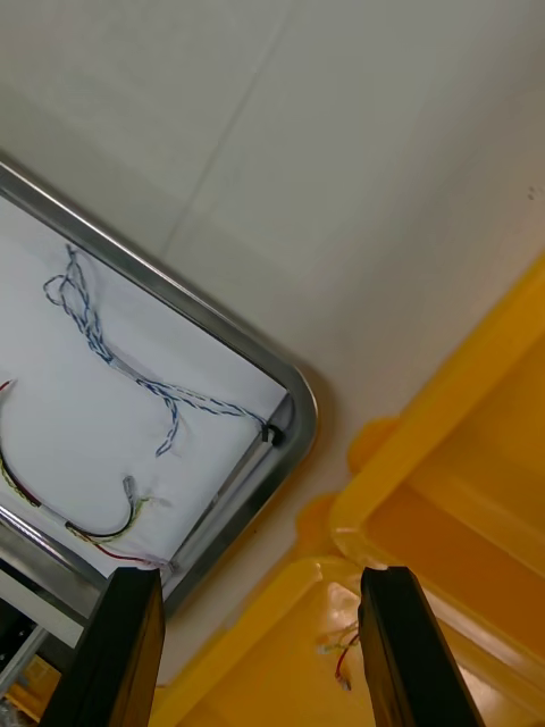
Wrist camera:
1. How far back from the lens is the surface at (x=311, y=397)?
22.7 cm.
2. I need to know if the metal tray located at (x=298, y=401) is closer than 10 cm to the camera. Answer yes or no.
No.
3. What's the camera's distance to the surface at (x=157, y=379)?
27.7 cm.
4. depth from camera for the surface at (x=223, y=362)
26.5 cm.
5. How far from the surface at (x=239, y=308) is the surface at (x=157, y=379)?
7.0 cm.
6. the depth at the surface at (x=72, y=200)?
25.5 cm.
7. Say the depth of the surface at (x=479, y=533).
26.2 cm.
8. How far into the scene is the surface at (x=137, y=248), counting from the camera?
25.5 cm.
